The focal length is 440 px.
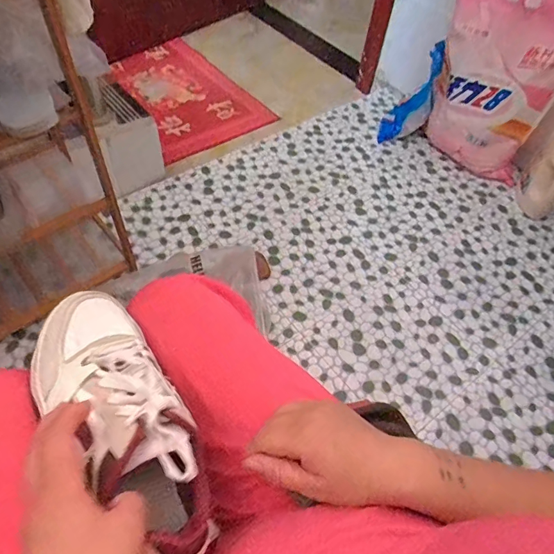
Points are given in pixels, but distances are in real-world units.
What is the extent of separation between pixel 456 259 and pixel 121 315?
952 millimetres

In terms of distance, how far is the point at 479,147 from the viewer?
52.97 inches

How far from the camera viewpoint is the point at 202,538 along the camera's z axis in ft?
0.959

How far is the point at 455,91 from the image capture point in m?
1.282

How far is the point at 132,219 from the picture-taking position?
113.5cm

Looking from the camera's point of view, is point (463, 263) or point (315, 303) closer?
point (315, 303)

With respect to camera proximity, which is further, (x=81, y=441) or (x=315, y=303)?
(x=315, y=303)

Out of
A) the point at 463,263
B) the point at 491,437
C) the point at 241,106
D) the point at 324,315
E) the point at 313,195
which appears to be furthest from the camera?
the point at 241,106

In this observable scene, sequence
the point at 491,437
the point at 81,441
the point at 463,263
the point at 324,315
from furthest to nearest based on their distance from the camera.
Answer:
the point at 463,263 → the point at 324,315 → the point at 491,437 → the point at 81,441

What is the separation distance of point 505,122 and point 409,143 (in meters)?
0.285

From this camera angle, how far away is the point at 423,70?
151.4cm

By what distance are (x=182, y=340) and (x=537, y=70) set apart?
1132mm

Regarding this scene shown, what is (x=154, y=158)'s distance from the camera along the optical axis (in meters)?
1.197

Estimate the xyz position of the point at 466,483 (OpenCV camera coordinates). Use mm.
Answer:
(142, 155, 328)

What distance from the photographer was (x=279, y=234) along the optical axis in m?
1.141

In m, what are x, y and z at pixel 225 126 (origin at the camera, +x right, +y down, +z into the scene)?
(-0.189, -0.552, 1.608)

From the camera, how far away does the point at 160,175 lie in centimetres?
122.4

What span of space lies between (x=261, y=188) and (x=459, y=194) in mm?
585

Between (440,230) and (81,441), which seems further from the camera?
(440,230)

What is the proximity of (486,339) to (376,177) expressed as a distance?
1.897 ft

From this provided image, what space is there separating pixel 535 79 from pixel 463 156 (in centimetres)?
28.3

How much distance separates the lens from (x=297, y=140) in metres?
1.407

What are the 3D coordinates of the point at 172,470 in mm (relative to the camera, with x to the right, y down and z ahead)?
(-75, 139, 316)
